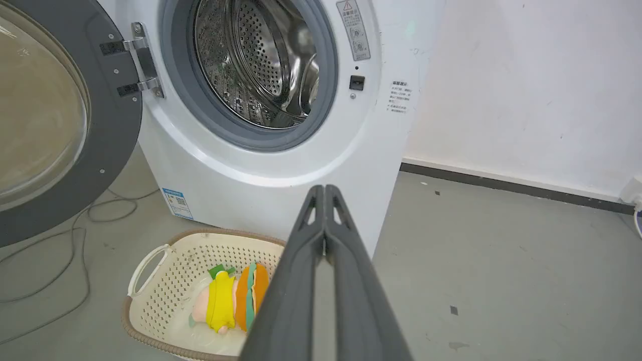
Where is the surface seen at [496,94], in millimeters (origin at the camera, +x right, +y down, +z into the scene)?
(575, -275, 779)

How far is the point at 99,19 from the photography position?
0.379 meters

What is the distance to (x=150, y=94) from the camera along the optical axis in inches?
20.18

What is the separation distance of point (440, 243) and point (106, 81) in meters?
0.895

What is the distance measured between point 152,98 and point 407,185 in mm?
856

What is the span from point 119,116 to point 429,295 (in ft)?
2.607

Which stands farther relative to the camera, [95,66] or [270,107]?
[270,107]

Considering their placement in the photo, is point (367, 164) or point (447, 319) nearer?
point (367, 164)

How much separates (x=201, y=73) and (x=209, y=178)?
24.1 centimetres

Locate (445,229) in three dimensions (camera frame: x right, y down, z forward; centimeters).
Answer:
(40.8, 16.4, 79.2)

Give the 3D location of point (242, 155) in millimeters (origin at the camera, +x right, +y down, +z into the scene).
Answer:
(-173, -53, 554)

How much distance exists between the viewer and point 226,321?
0.498 metres

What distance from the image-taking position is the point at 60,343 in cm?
49.0

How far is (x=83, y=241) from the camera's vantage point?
71.0 cm

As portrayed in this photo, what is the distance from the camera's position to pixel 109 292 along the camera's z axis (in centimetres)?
59.1

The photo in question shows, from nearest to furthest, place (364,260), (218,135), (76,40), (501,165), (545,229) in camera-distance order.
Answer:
(364,260)
(76,40)
(218,135)
(545,229)
(501,165)

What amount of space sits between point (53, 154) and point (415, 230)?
0.868 metres

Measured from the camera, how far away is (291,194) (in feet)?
1.825

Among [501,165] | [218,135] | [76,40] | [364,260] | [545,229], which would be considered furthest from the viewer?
[501,165]

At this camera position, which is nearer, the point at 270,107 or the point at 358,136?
the point at 358,136

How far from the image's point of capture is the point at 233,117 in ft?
1.841

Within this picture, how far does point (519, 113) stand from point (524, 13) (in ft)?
0.974

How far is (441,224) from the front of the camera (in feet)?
2.655
